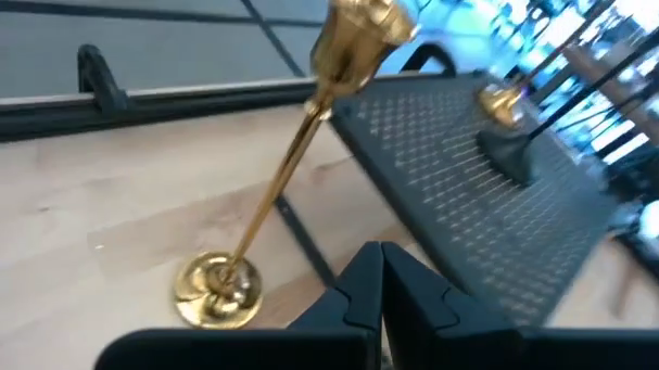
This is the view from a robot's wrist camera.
L/R offset from the jaws to the tall gold holder at pixel (367, 27): 0.005 metres left
the tall gold holder at pixel (367, 27) forward offset from the fingertips along the tool axis: 0.021 metres
Vertical gripper aim correction toward the tall gold holder at pixel (367, 27) (wrist cam): up
